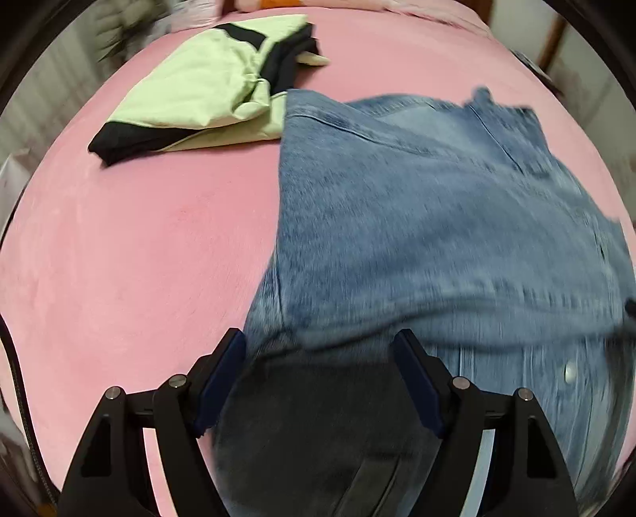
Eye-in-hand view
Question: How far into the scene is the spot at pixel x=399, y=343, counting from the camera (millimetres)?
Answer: 104 millimetres.

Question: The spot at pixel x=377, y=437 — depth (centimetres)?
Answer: 11.2 centimetres.

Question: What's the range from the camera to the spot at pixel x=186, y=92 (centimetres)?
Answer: 18.3 centimetres.

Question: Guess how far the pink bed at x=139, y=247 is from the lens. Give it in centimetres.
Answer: 16.8 centimetres.

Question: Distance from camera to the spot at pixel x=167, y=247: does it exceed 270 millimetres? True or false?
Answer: False.

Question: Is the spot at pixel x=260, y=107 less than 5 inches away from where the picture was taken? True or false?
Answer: False.

